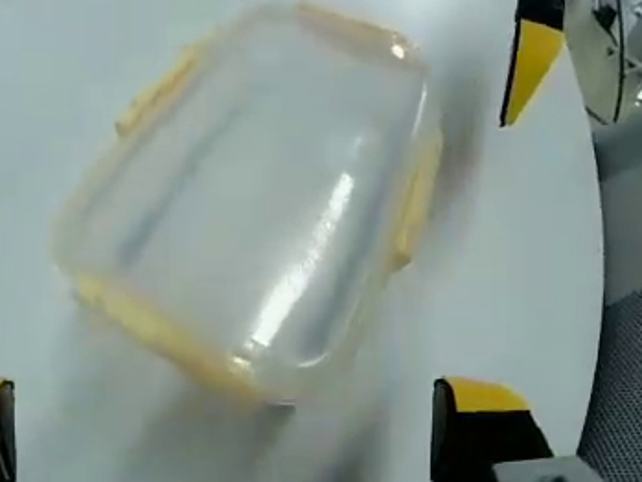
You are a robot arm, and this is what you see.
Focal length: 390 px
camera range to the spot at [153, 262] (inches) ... 7
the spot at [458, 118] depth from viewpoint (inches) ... 11
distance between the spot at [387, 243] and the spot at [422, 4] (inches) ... 11
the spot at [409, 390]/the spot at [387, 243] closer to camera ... spot at [409, 390]
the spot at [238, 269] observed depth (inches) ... 8
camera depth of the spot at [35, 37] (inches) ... 9
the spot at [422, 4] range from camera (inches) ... 13
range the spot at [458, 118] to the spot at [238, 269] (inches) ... 8
